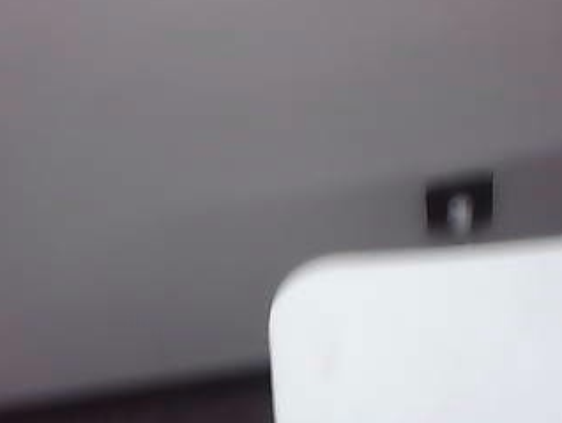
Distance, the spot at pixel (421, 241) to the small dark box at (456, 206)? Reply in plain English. I get 80 millimeters.
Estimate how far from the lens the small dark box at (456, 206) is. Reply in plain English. It's 1046 millimeters away.
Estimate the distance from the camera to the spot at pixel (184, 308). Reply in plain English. It's about 1188 millimeters away.
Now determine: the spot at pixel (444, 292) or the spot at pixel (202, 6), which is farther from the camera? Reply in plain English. The spot at pixel (202, 6) is more distant.
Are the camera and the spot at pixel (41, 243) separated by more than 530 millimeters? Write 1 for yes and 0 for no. 1
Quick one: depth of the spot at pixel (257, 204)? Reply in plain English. Roughly 1037 millimeters from the viewpoint.
